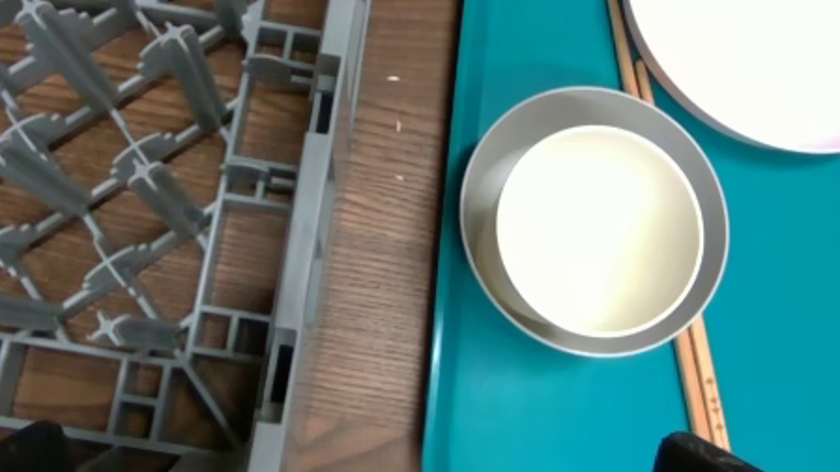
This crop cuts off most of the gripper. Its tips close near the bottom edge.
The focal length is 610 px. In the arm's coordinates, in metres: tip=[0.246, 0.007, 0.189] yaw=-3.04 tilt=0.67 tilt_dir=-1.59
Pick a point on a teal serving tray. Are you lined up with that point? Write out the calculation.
Teal serving tray: pixel (835, 313)
Where the gripper would land if lowered vertically: (324, 397)
Offset right in the picture ≈ 0.265 m
Offset up in the picture ≈ 0.042 m
Picture right, in the arm's axes = (cos(yaw), sin(yaw)) = (cos(-3.04), sin(-3.04)) = (-0.995, -0.101)
Picture up, in the arm's axes = (-sin(yaw), cos(yaw)) = (0.101, -0.995)
Move = offset right * picture right + offset up * picture up = 0.265 * (-0.995, -0.101) + 0.042 * (0.101, -0.995) = (-0.259, -0.069) m
New position = tip + move = (0.246, 0.007) + (-0.259, -0.069) = (-0.013, -0.062) m
Length of the move = sqrt((-0.259)^2 + (-0.069)^2) = 0.268 m
Lined up (within 0.02 m)? 0.268 >= 0.02, so no
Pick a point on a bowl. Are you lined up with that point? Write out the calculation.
Bowl: pixel (584, 148)
Where the gripper would land if lowered vertically: (324, 397)
Offset right in the picture ≈ 0.091 m
Offset up in the picture ≈ 0.092 m
Picture right, in the arm's axes = (cos(yaw), sin(yaw)) = (cos(-3.04), sin(-3.04)) = (-0.995, -0.101)
Picture up, in the arm's axes = (-sin(yaw), cos(yaw)) = (0.101, -0.995)
Move = offset right * picture right + offset up * picture up = 0.091 * (-0.995, -0.101) + 0.092 * (0.101, -0.995) = (-0.081, -0.101) m
New position = tip + move = (0.246, 0.007) + (-0.081, -0.101) = (0.165, -0.094) m
Length of the move = sqrt((-0.081)^2 + (-0.101)^2) = 0.129 m
Lined up (within 0.02 m)? 0.129 >= 0.02, so no
